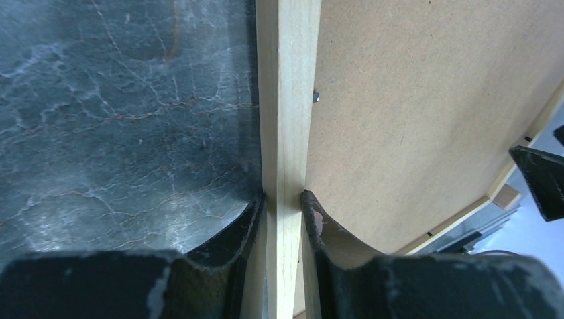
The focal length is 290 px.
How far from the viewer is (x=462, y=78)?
0.575ft

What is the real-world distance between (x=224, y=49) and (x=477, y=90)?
182 mm

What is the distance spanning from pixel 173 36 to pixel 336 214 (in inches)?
5.63

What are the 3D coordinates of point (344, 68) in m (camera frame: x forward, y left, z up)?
(0.119, -0.026, 0.038)

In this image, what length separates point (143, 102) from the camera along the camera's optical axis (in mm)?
93

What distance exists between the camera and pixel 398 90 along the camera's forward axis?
5.80 inches

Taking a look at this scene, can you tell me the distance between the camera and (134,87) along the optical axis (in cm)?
8.9

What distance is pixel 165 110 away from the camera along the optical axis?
3.87 inches

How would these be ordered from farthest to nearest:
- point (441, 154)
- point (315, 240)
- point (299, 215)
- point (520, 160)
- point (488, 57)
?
1. point (520, 160)
2. point (441, 154)
3. point (488, 57)
4. point (299, 215)
5. point (315, 240)

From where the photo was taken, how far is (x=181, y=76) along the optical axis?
0.09 metres

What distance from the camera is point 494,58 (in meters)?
0.18

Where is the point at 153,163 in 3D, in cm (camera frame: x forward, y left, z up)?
(10.7, 4.8, -0.2)

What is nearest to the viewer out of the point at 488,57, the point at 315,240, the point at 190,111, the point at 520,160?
the point at 315,240

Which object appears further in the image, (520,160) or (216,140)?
(520,160)

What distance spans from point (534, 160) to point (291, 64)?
0.32 m

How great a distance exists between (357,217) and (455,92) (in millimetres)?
105

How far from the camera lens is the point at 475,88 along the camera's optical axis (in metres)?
0.19

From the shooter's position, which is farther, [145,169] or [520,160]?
[520,160]

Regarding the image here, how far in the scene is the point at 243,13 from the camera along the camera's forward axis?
0.09 m

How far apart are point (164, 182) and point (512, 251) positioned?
0.87 meters

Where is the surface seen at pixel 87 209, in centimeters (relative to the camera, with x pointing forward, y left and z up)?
(10.5, 7.0, -1.8)

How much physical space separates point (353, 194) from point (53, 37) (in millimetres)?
160

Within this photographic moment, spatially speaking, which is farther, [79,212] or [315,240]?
[79,212]
